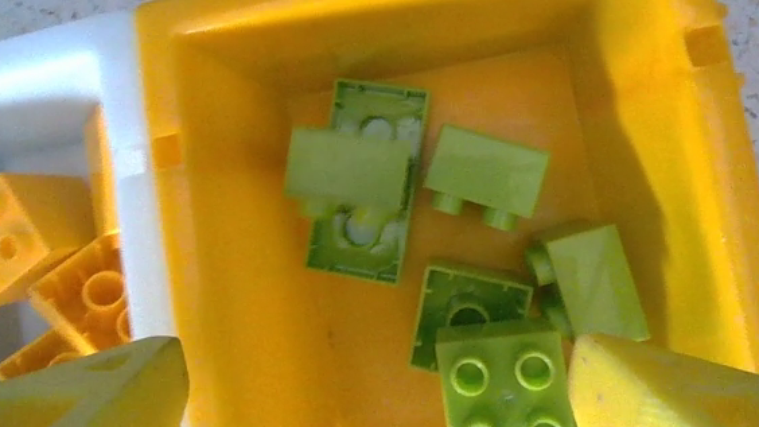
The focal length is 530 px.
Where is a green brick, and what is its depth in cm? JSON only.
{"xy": [494, 174], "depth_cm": 14.7}
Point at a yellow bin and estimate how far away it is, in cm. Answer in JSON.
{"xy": [560, 30], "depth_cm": 15.9}
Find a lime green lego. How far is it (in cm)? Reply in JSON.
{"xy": [509, 416], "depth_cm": 13.1}
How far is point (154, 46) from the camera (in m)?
0.116
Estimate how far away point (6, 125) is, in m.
0.155
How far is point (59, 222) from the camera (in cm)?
17.0
